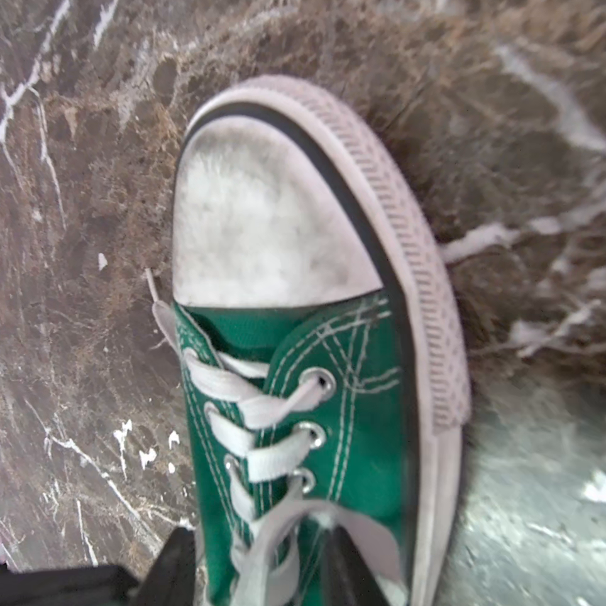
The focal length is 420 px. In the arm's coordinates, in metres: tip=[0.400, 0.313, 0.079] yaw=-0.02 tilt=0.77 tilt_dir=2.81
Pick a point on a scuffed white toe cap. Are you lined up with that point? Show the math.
Scuffed white toe cap: at (265, 249)
Spot straight below the gripper: (337, 475)
Error right in the picture ≈ -0.016 m
Error up in the picture ≈ 0.060 m
Picture right, in the arm's axes = (cos(yaw), sin(yaw)) = (cos(-0.02), sin(-0.02)) = (1.000, -0.020)
Picture up, in the arm's axes = (-sin(yaw), cos(yaw)) = (0.020, 1.000)
Move = error right × picture right + error up × picture up = -0.016 × (1.000, -0.020) + 0.060 × (0.020, 1.000) = (-0.015, 0.060) m
New position = tip + move = (0.400, 0.313) + (-0.015, 0.060) = (0.385, 0.373) m
Distance to move = √((-0.015)² + 0.060²) = 0.062 m
Lined up (within 0.02 m)? 0.062 ≥ 0.02, so no
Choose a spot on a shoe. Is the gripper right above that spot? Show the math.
Shoe: at (311, 320)
Spot straight below the gripper: (337, 475)
Error right in the picture ≈ -0.003 m
Error up in the picture ≈ 0.044 m
Picture right, in the arm's axes = (cos(yaw), sin(yaw)) = (cos(-0.02), sin(-0.02)) = (1.000, -0.020)
Picture up, in the arm's axes = (-sin(yaw), cos(yaw)) = (0.020, 1.000)
Move = error right × picture right + error up × picture up = -0.003 × (1.000, -0.020) + 0.044 × (0.020, 1.000) = (-0.002, 0.044) m
New position = tip + move = (0.400, 0.313) + (-0.002, 0.044) = (0.398, 0.357) m
Distance to move = √((-0.002)² + 0.044²) = 0.044 m
Lined up (within 0.02 m)? 0.044 ≥ 0.02, so no
